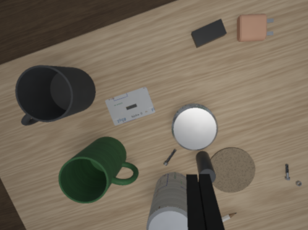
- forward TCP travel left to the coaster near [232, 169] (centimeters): 21.6
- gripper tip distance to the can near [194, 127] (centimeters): 18.3
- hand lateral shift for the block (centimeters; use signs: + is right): 3.2
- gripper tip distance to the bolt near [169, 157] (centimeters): 22.7
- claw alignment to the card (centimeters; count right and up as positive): (-11.6, 3.3)
